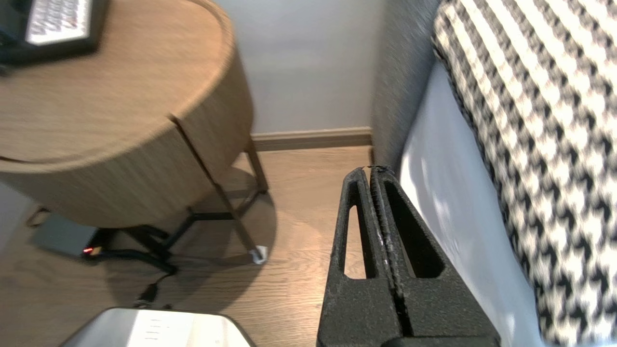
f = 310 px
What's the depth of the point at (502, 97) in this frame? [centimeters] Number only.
30.1

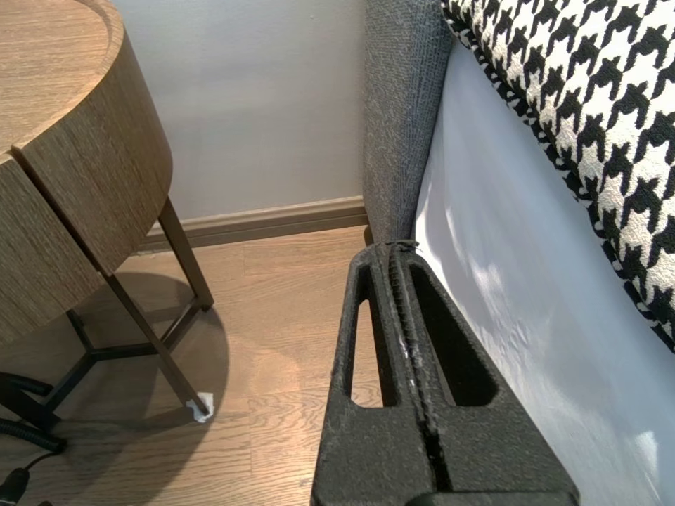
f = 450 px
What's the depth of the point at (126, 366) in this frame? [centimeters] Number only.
83.4

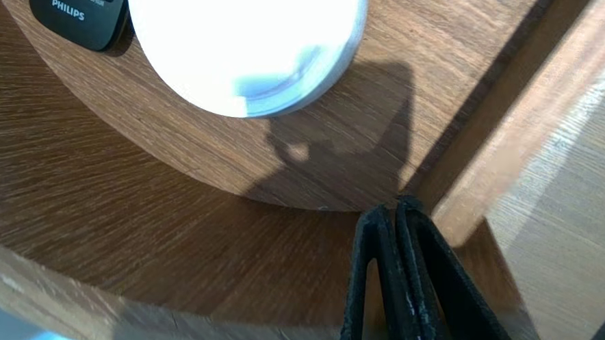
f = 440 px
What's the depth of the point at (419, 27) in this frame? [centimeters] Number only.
18.4

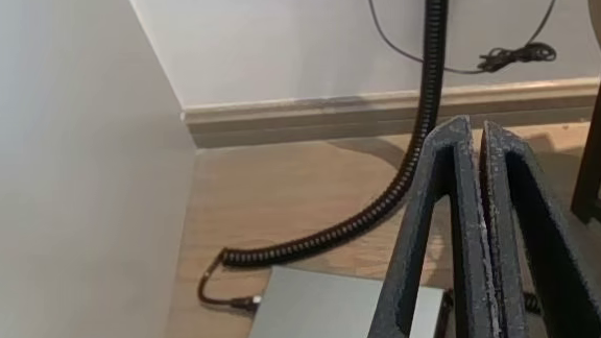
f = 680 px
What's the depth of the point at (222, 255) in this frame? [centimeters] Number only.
83.3

